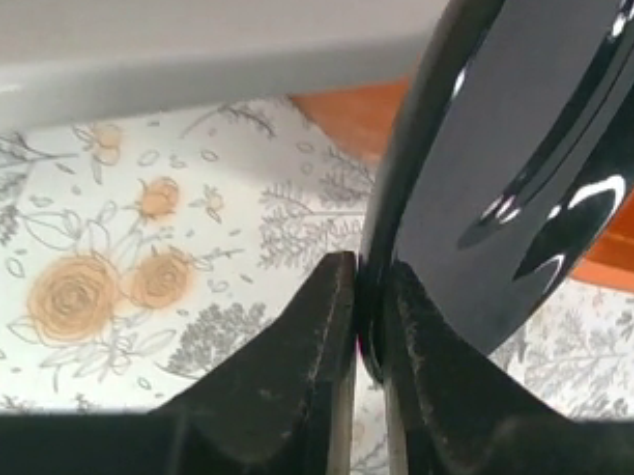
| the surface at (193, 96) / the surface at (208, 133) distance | 203 millimetres |
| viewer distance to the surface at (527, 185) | 172 millimetres |
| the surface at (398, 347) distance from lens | 105 millimetres |
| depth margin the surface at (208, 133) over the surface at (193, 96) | 200 millimetres |
